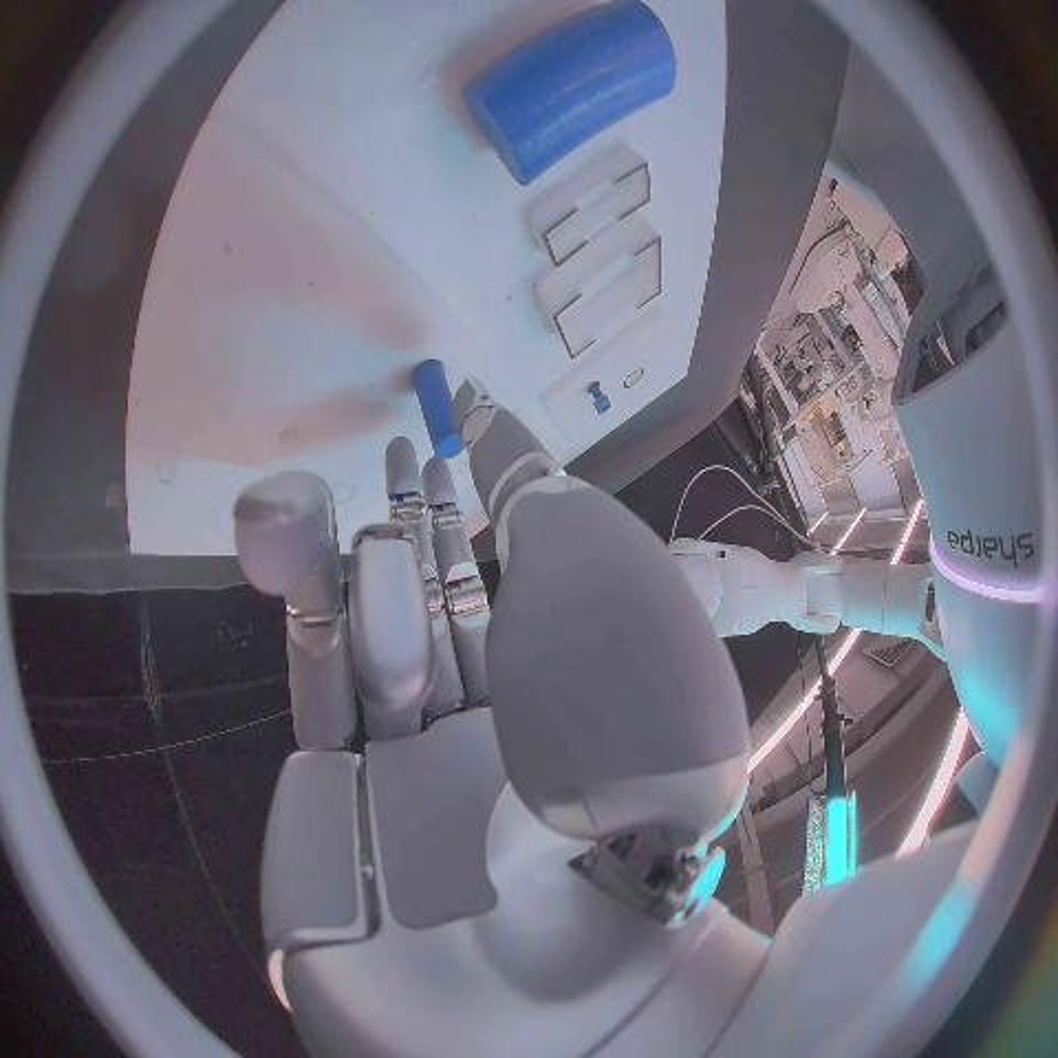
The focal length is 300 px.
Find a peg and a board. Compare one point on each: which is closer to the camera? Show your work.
Peg: pixel (437, 408), depth: about 12.9 cm
Board: pixel (287, 289), depth: about 7.8 cm
Depths: 7.8 < 12.9
Closer: board
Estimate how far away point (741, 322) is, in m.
0.28
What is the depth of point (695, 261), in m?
0.16
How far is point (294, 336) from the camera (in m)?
0.09
